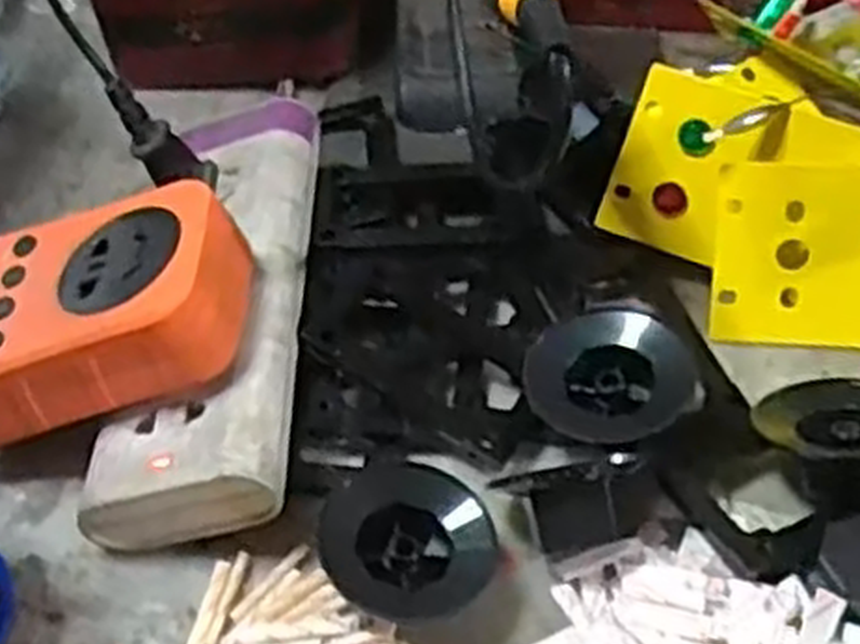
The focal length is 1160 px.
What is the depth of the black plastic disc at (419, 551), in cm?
32.3
